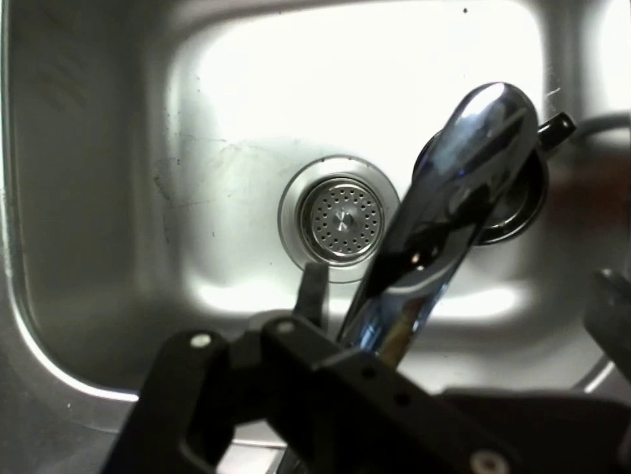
Question: depth of the round drain
Use mm. Format: JSON
Answer: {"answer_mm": 468}

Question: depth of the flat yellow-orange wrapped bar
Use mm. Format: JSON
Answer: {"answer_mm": null}

